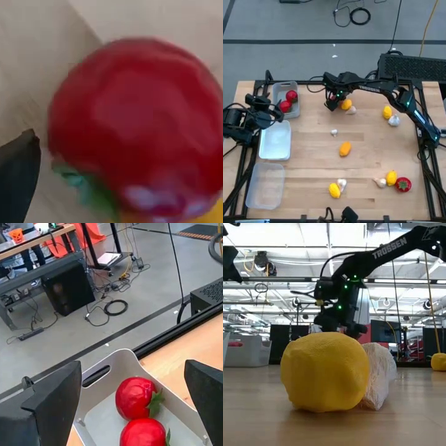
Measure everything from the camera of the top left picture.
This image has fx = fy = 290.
What's the camera depth reading for pixel (19, 187)?
1. 8.7 cm 2. 6.1 cm
=> 1
Between the tomato at (139, 130) and pixel (197, 35), which is nearer the lens?
1. pixel (197, 35) 2. the tomato at (139, 130)
=> 2
So which is further, pixel (173, 203) or pixel (96, 17)?
1. pixel (96, 17) 2. pixel (173, 203)
=> 1
For this image, is pixel (90, 58) less than 20 cm away from the camera?
1. Yes 2. No
=> 1
